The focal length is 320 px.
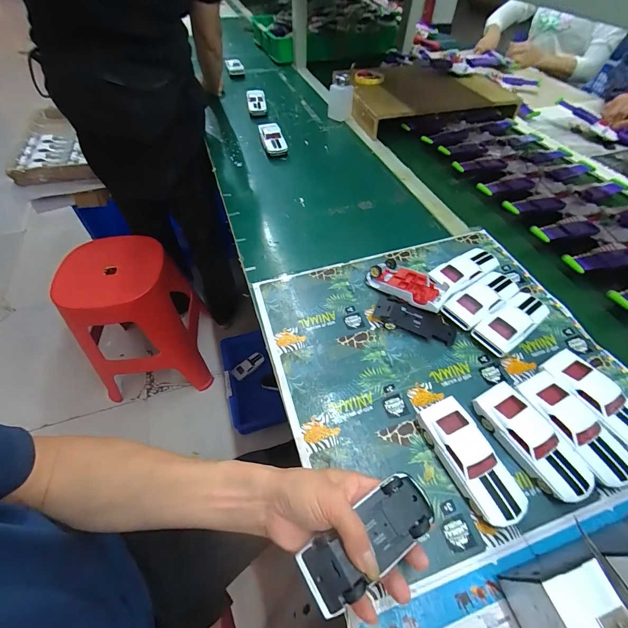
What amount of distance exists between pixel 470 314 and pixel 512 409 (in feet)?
0.466

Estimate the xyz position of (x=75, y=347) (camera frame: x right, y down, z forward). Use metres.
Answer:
(-1.184, 0.167, 1.580)

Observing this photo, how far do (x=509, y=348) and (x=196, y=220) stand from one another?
1.066 meters

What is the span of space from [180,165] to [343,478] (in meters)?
0.934

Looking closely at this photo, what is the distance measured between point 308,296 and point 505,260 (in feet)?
1.153

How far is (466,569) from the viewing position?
31.0 centimetres

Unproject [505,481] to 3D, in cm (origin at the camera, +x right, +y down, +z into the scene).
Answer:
(20.1, 17.5, 33.3)

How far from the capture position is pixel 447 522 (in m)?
0.332

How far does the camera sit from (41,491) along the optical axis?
0.982 ft

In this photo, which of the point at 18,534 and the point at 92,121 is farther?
the point at 92,121

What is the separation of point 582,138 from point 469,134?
311mm

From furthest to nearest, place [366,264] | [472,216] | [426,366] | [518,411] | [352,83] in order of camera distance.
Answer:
1. [352,83]
2. [472,216]
3. [366,264]
4. [426,366]
5. [518,411]

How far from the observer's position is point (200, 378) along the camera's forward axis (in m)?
1.203

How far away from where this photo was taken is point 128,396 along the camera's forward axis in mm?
1206

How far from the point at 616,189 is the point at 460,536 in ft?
2.455

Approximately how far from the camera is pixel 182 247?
4.305 feet

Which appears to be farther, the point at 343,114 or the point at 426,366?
the point at 343,114

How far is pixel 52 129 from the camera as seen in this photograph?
1255mm

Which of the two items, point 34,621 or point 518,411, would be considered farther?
point 518,411

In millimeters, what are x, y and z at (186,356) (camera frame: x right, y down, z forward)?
(-458, 151, 1140)

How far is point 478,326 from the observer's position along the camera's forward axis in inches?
17.64

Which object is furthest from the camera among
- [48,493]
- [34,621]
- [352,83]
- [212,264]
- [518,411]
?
[212,264]

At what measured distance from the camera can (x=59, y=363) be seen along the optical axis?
1.560m
